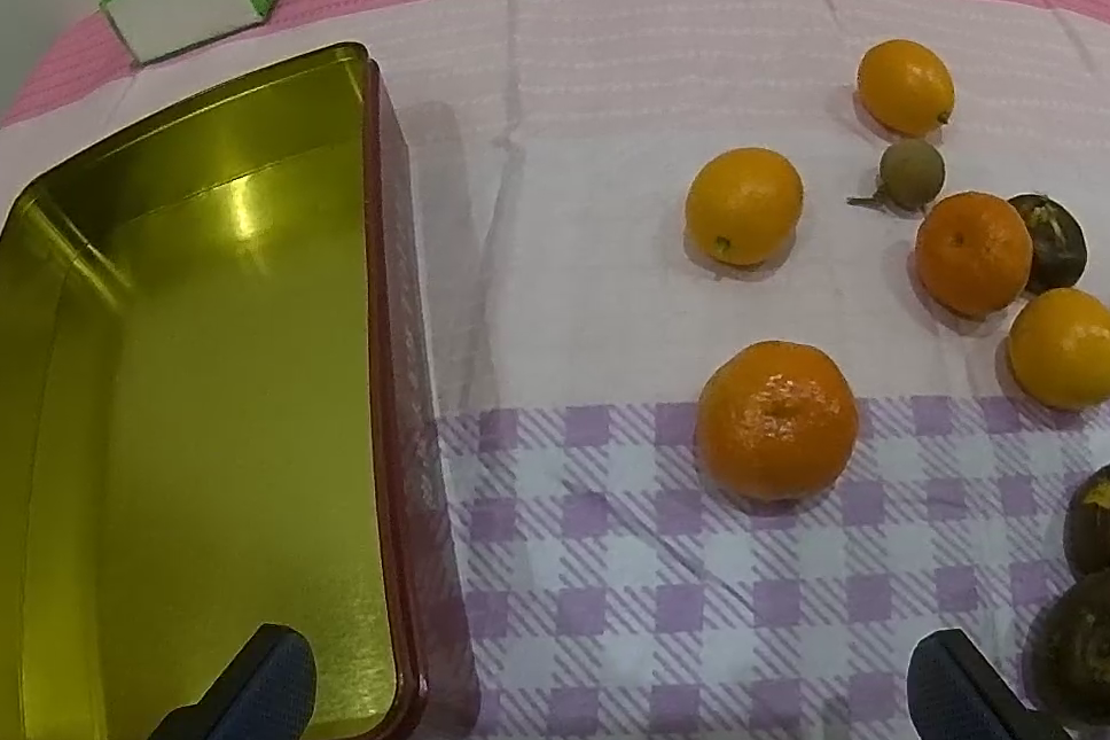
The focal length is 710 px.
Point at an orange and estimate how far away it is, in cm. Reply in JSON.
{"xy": [774, 418], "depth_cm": 16.6}
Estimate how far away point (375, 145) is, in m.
0.20
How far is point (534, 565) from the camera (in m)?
0.19
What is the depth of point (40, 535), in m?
0.20
